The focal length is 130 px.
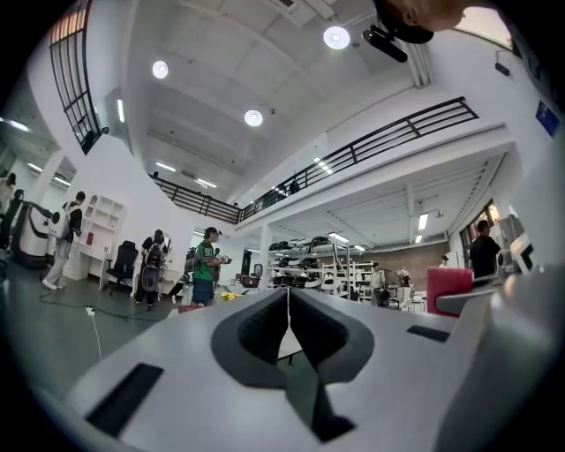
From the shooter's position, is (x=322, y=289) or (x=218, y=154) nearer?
(x=322, y=289)

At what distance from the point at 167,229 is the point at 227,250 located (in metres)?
2.874

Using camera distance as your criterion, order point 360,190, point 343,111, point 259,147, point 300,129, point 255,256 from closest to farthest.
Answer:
point 360,190, point 343,111, point 300,129, point 259,147, point 255,256

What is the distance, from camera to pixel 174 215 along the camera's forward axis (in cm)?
292.5

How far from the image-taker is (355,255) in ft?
20.915

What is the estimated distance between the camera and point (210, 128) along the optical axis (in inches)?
150.00

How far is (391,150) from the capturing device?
156.3 cm

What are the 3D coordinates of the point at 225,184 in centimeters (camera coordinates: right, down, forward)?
(-305.2, -203.2, 627.5)

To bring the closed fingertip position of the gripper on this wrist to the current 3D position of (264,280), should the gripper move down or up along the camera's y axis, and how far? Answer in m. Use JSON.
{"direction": "down", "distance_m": 1.353}

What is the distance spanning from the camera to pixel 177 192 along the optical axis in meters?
4.057

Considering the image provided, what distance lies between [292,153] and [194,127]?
378.4 centimetres

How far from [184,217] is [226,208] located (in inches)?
88.27

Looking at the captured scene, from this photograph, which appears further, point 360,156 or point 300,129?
point 300,129

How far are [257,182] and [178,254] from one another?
12.622ft

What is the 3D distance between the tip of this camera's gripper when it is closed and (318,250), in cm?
253.9

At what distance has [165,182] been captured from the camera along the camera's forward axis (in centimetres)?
380.2

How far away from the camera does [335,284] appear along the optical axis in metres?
1.996

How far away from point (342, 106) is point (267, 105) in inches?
88.62

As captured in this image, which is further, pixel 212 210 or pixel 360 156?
pixel 212 210

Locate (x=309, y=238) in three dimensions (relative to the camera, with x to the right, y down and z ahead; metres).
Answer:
(0.494, 0.291, 2.729)

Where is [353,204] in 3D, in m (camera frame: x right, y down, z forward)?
(1.594, -0.482, 2.910)

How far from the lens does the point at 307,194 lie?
2.739 metres

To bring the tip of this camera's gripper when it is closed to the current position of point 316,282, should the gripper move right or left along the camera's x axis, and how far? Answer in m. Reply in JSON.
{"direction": "right", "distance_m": 0.569}

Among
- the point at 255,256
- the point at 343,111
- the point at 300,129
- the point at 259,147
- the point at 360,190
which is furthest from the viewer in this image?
the point at 255,256

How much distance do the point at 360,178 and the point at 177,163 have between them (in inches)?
283.52

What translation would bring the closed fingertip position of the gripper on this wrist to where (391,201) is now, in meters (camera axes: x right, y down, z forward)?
(2.410, -0.583, 2.443)

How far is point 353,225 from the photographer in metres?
4.060
